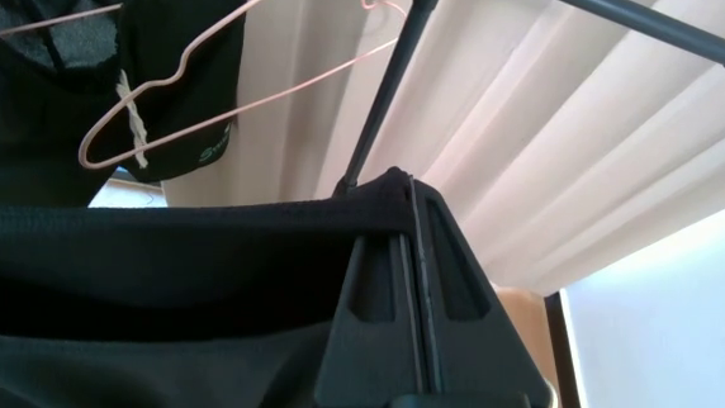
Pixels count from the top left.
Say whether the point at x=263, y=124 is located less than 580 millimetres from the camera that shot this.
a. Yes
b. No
b
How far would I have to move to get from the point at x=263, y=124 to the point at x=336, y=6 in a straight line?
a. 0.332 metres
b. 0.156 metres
a
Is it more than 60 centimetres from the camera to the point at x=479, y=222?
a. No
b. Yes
b
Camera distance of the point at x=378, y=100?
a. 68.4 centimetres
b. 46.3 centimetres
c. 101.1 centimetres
b
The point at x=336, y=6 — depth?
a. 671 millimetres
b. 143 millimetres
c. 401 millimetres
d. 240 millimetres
a
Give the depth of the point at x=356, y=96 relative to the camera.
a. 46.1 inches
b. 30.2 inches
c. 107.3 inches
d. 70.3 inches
b
